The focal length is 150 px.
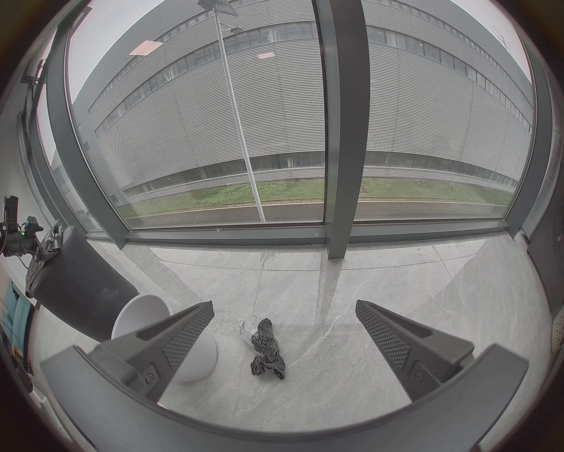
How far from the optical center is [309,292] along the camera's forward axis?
19.45 inches

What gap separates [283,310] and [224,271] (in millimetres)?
293

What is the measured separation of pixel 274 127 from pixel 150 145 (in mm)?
520

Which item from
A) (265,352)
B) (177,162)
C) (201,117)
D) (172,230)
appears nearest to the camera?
(265,352)

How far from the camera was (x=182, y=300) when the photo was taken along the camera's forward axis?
507mm

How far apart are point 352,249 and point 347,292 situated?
18.3cm

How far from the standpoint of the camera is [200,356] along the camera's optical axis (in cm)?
33.4

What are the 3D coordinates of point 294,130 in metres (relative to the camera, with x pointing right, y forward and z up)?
(0.040, 0.419, 0.295)

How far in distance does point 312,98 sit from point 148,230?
1.143 m

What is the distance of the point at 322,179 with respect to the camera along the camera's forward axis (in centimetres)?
52.0

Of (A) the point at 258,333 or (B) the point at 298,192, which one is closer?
(A) the point at 258,333

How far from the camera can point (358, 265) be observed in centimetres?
53.3

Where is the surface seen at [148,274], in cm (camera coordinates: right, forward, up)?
(-69.0, 60.7, -24.6)

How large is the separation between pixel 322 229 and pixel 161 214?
0.860 meters

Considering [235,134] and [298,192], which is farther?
[298,192]

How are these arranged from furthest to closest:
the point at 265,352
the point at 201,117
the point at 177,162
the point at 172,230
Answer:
the point at 172,230 → the point at 177,162 → the point at 201,117 → the point at 265,352

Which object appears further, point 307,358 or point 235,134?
point 235,134

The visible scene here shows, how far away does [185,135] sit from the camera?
1.439ft

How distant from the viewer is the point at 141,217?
755 millimetres

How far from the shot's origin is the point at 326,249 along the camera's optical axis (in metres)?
0.604

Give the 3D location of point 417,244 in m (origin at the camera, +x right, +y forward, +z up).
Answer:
(0.607, 0.541, -0.079)

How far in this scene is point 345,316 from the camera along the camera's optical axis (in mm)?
414

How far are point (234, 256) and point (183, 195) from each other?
1.207 ft
